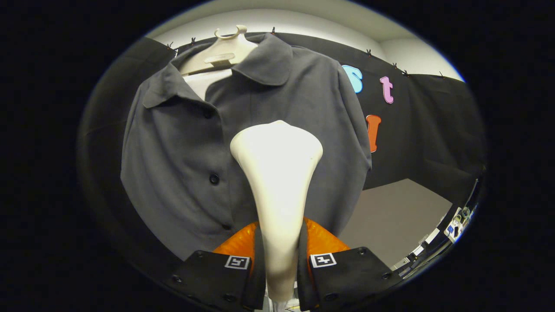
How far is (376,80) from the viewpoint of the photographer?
2.358 ft

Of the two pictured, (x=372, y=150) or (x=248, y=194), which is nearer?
(x=248, y=194)

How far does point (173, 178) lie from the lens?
0.551ft

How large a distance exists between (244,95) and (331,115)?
0.431 feet

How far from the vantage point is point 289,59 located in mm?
164

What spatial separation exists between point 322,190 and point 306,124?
119mm

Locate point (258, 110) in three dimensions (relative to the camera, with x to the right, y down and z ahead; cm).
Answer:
(-3.1, -7.5, 17.8)

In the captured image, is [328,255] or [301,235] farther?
[301,235]

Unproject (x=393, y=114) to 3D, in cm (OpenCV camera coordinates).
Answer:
(93.5, -42.1, 81.8)

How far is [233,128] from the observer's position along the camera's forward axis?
0.590 feet

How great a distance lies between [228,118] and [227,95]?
38 millimetres

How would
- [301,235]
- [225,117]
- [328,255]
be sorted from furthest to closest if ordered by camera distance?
[225,117] > [301,235] > [328,255]

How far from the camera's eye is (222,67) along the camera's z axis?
0.169 m

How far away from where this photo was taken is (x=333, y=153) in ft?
0.669

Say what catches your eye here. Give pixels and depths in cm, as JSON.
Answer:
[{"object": "garment steamer", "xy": [278, 173], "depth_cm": 12.2}]

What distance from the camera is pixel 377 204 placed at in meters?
0.349

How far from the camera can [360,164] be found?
0.621ft

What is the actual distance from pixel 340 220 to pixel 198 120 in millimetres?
293
